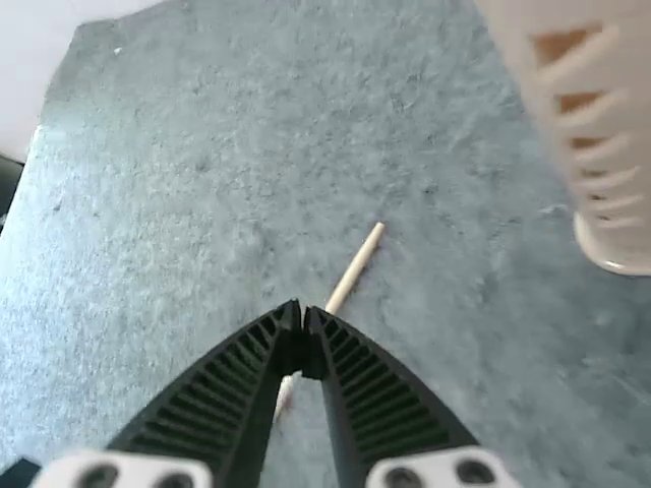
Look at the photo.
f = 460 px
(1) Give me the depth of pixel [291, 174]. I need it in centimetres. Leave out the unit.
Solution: 28.9
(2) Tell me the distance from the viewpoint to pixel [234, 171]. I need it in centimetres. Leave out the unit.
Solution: 32.5
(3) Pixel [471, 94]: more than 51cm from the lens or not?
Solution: No.
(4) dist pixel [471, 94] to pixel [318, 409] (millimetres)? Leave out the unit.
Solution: 173
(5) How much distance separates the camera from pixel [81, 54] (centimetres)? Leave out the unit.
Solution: 60.2
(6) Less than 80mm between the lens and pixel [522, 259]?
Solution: No.
